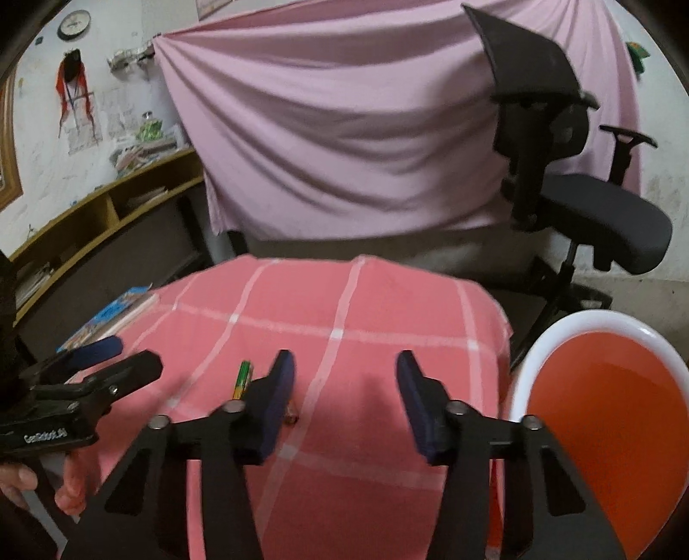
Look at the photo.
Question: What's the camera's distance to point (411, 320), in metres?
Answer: Somewhere near 0.202 m.

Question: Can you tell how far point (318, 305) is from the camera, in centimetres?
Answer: Roughly 23.2 cm.

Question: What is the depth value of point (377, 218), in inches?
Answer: 36.1 in.

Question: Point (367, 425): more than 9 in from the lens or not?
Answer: No.

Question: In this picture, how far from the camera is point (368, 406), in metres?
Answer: 0.149 m.

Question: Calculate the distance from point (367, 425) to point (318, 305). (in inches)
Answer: Around 4.7 in.

